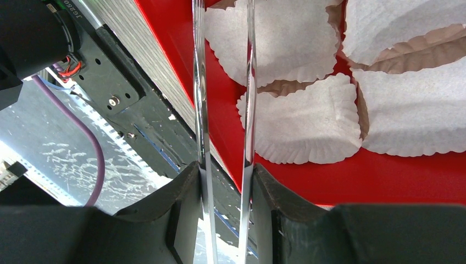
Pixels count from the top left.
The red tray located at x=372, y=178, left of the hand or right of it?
Right
